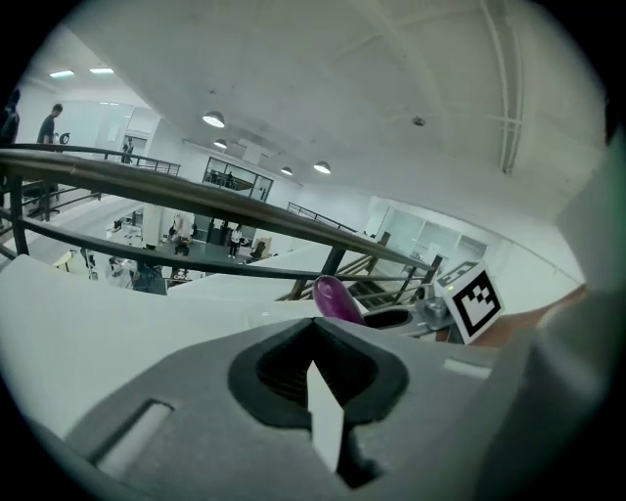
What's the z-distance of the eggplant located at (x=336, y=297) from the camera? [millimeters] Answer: about 182 mm
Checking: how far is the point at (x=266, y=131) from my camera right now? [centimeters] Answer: about 441.8 cm
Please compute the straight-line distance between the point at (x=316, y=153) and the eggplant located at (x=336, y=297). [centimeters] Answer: about 620.2 cm
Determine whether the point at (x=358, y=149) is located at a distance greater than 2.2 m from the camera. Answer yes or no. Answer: yes
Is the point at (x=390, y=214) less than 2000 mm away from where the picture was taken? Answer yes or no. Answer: no
